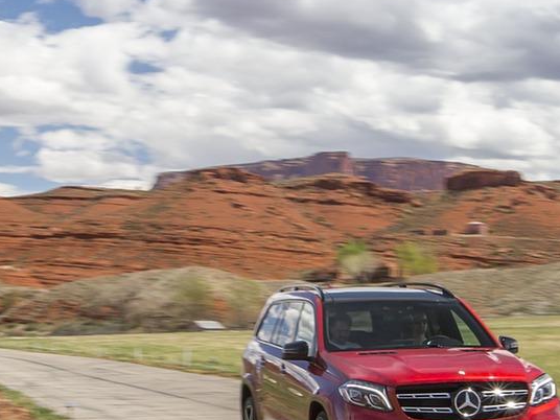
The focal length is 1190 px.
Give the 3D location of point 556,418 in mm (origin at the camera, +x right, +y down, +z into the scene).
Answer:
(2281, 1722, 9832)

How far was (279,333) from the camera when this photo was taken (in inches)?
478

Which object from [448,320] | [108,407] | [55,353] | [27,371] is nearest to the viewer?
[448,320]

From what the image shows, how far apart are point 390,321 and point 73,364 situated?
30892 millimetres

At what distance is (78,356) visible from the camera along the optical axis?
160 ft

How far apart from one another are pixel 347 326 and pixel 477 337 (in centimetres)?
122

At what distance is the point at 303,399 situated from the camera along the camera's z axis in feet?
34.5

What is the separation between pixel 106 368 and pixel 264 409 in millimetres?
25457

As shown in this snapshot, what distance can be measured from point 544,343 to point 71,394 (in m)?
23.3

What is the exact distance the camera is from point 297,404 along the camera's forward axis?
35.2 feet

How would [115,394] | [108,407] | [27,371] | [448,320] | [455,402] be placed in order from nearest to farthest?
[455,402] → [448,320] → [108,407] → [115,394] → [27,371]

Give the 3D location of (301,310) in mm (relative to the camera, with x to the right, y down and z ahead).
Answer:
(208, 980, 11552)

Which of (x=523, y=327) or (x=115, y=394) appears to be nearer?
(x=115, y=394)

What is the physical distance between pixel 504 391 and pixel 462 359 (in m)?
0.51

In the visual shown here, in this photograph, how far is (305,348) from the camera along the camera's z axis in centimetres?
1056

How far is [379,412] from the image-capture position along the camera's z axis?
370 inches

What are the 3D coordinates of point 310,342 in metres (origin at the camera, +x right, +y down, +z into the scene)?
(0.28, 1.21, 10.89)

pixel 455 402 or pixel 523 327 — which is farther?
pixel 523 327

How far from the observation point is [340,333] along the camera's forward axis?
10842 mm

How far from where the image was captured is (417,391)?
9.45m

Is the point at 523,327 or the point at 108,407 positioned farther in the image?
the point at 523,327

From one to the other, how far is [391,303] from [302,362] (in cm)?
105

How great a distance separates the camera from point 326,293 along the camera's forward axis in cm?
1133
